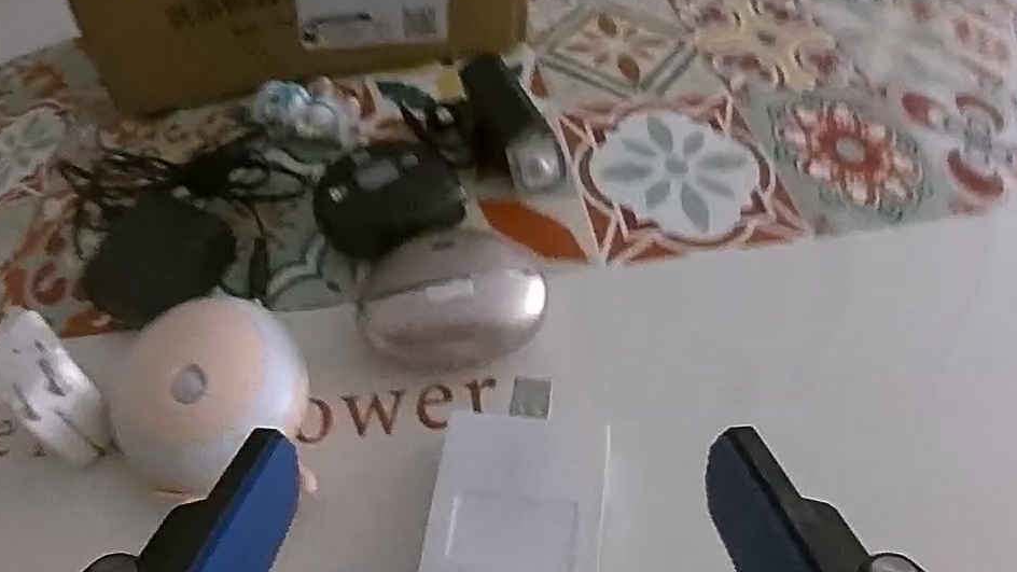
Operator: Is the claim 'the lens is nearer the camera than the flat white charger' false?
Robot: yes
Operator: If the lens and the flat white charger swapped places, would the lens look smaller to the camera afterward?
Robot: no
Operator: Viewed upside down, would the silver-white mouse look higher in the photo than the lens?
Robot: yes
